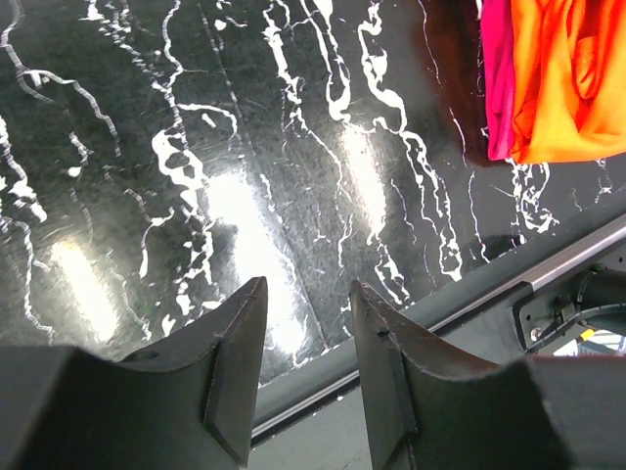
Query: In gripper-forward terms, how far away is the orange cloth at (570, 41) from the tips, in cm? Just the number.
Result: 20.9
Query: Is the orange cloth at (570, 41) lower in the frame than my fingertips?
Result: no
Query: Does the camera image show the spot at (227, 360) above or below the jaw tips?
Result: below
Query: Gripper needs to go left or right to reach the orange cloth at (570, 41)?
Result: right
